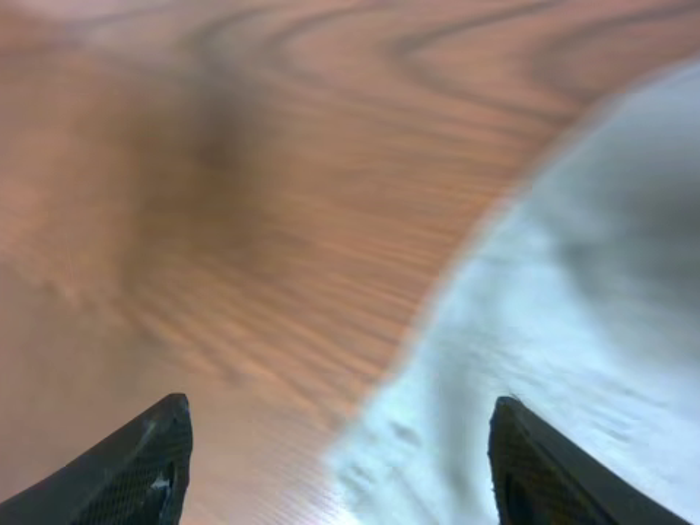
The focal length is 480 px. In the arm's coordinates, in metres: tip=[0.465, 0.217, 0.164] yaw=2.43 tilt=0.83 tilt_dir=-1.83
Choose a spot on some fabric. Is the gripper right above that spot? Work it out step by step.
Fabric: pixel (619, 311)
Spot straight below the gripper: (486, 417)
Offset right in the image ≈ 0.067 m
Offset up in the image ≈ 0.050 m
Image right, in the arm's axes = (cos(yaw), sin(yaw)) = (cos(2.43), sin(2.43)) = (-0.757, 0.653)
Image up, in the arm's axes = (-sin(yaw), cos(yaw)) = (-0.653, -0.757)
Move = offset right × image right + offset up × image up = 0.067 × (-0.757, 0.653) + 0.050 × (-0.653, -0.757) = (-0.083, 0.006) m
New position = tip + move = (0.465, 0.217) + (-0.083, 0.006) = (0.382, 0.223) m
Length of the move = √((-0.083)² + 0.006²) = 0.083 m
Lined up (within 0.02 m)? 0.083 ≥ 0.02, so no
